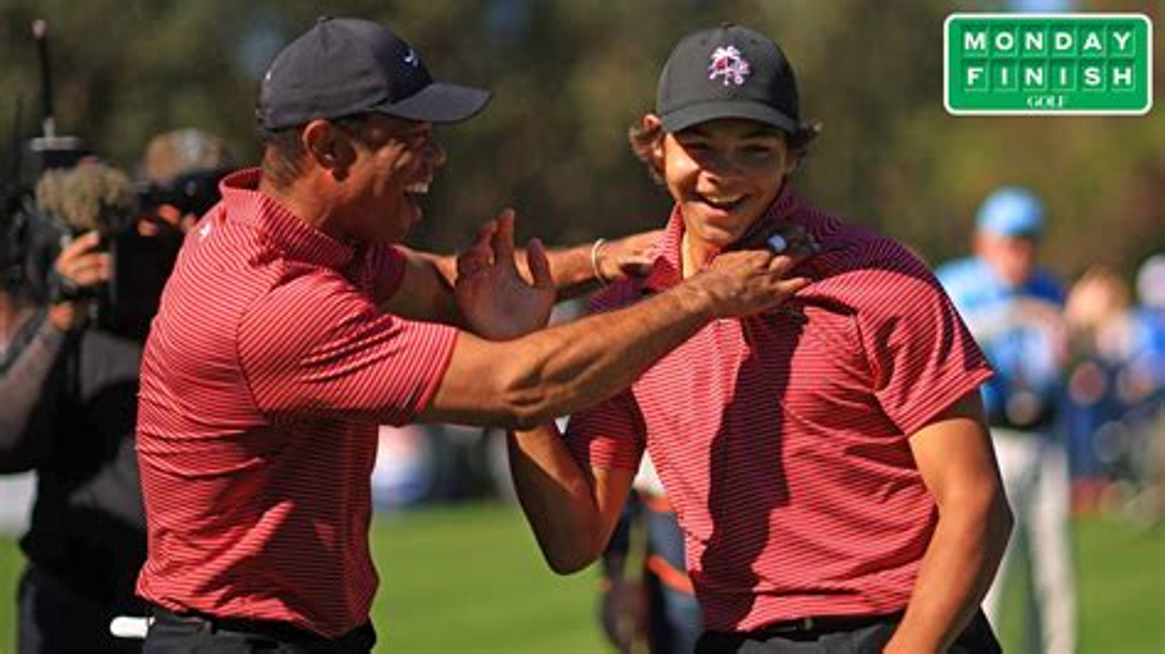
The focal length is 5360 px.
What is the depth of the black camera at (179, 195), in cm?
1427.3
